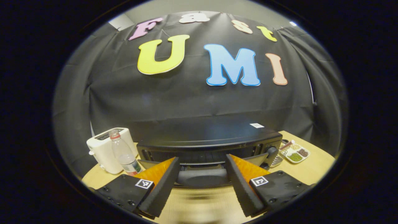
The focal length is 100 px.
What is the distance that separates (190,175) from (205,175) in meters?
0.023

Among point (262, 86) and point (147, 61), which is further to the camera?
point (262, 86)

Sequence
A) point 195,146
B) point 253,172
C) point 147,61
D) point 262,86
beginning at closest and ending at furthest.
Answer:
point 253,172, point 195,146, point 147,61, point 262,86

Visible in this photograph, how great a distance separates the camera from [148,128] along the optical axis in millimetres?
547

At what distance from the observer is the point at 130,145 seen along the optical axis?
1.263 feet

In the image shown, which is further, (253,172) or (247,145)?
(247,145)

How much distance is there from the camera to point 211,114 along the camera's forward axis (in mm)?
562

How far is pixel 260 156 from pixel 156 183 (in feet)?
0.526

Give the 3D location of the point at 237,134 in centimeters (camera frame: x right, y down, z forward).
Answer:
(9.4, 5.6, 22.7)

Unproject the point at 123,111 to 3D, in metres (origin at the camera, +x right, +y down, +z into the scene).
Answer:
(-0.489, -0.017, 0.507)

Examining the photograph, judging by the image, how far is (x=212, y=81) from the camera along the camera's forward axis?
0.532 meters

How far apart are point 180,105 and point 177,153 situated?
0.391 m

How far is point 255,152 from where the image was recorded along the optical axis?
196mm

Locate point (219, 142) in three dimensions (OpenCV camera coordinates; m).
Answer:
(0.042, 0.066, 0.191)

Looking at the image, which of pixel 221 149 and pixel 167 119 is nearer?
pixel 221 149

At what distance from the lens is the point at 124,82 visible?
47.7 cm

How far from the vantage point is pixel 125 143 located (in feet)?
0.686

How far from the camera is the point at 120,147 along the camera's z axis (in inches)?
7.44

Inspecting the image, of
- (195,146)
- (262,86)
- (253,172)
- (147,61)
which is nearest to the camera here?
(253,172)

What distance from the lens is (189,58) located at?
499 millimetres

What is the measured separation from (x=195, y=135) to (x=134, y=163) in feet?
0.699

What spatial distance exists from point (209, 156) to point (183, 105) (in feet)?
1.323

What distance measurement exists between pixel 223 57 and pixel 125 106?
0.709m
